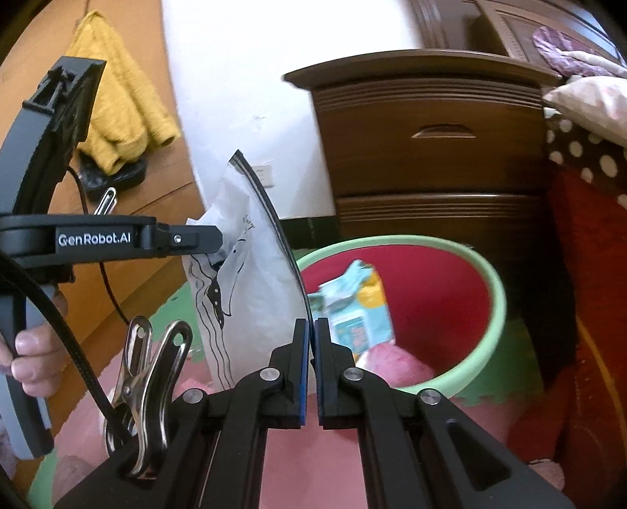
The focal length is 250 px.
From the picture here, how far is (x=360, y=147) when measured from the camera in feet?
1.17

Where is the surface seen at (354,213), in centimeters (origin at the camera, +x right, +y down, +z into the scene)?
(7.1, -7.1, 42.2)

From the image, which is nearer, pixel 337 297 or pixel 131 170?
pixel 337 297

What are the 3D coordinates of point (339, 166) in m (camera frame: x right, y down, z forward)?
(0.042, -0.144, 0.386)

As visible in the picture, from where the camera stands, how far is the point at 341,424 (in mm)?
66

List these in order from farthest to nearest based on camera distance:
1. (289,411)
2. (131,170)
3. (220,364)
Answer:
(131,170), (220,364), (289,411)

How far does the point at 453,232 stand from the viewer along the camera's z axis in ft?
1.25

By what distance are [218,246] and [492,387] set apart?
1.594ft

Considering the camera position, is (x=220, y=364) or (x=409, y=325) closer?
(x=220, y=364)

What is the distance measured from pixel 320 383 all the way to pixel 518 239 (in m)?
0.46

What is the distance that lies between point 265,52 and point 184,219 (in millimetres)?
689

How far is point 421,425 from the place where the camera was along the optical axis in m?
0.06

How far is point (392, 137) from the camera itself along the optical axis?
1.095ft

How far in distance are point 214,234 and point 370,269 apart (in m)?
0.24

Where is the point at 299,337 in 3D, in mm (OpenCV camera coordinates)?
(-6, 36, 104)

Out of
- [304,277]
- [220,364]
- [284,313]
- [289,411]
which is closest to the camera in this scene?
[289,411]

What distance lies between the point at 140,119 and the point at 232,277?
62.3cm

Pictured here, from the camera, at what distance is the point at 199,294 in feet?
0.56

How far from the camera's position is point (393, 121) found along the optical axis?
320 millimetres

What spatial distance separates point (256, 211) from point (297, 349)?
0.286ft

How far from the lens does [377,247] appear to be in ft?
1.13

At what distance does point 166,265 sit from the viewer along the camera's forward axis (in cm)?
81.0

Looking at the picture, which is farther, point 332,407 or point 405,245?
point 405,245
